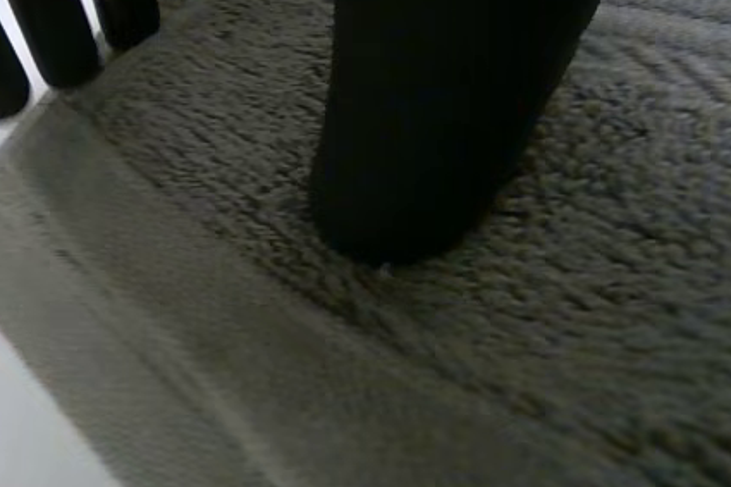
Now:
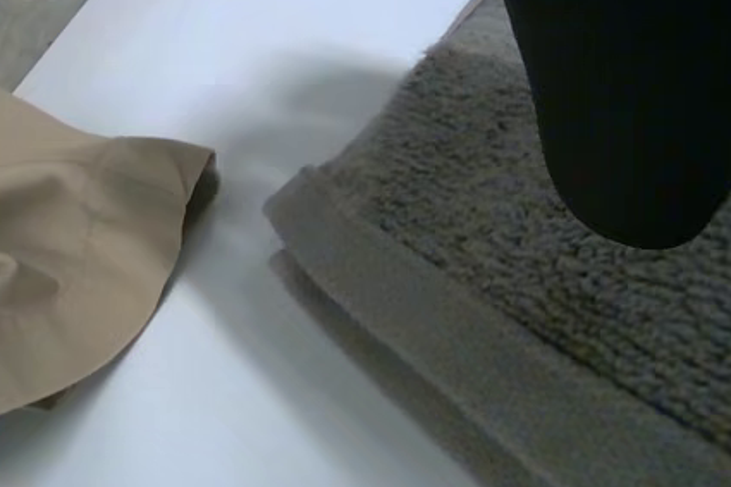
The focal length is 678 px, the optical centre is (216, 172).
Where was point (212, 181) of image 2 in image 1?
out of view
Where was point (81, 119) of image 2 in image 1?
out of view
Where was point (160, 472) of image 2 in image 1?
out of view
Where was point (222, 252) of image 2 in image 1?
out of view
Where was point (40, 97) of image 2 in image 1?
out of view
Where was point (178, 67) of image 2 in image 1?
out of view
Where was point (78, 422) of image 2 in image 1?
out of view
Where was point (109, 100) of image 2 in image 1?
out of view
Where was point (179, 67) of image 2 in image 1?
out of view
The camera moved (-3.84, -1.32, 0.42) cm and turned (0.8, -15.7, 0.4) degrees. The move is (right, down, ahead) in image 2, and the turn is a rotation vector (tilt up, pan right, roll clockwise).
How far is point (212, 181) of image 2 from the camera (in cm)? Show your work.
In image 1: out of view, so can't triangulate
Depth by eye ≈ 22.9 cm
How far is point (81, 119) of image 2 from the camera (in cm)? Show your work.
In image 1: out of view, so can't triangulate
Depth by eye ≈ 37.5 cm
